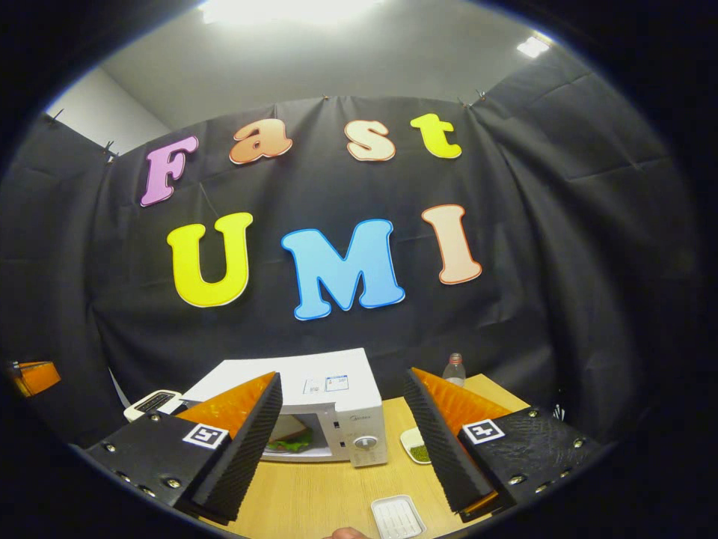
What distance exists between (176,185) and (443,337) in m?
1.121

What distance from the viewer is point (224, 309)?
63.8 centimetres

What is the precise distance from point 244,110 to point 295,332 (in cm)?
98.4

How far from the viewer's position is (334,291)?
2.331ft

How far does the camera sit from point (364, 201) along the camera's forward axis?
74.1cm

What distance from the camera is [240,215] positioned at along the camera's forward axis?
2.146ft

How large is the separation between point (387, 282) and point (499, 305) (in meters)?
0.451

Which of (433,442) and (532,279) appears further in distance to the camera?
(532,279)

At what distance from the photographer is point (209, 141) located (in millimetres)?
643

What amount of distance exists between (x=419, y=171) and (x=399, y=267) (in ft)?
1.330

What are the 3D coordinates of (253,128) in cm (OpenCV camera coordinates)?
(-37.6, -59.8, 67.3)

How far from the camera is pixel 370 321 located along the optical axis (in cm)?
72.2

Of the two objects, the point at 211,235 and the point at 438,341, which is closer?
the point at 211,235

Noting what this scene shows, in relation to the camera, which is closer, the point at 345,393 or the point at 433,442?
the point at 433,442

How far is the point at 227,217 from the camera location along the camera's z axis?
0.646 m

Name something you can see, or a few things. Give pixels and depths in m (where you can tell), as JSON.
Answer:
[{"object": "microwave", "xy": [323, 397], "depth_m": 0.368}, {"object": "small white tray", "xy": [396, 516]}]

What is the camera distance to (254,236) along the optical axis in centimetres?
66.7

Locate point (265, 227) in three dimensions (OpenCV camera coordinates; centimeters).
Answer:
(-28.3, -14.5, 67.7)
